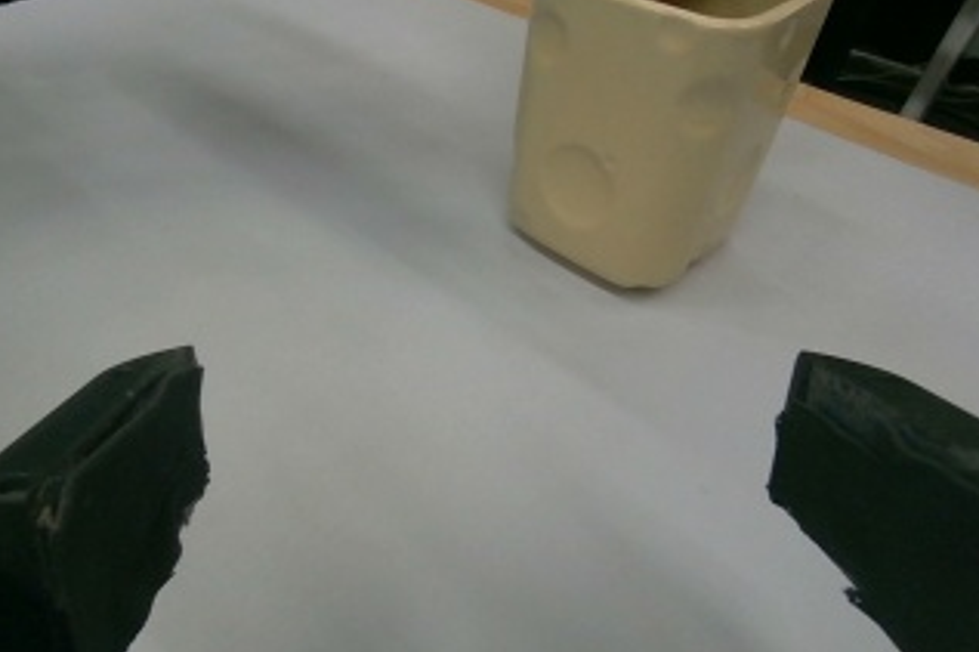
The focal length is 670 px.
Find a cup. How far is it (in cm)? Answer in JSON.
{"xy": [662, 122], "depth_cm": 21.4}
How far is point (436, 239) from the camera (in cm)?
29.6
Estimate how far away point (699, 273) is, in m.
0.283
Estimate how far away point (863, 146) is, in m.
0.359
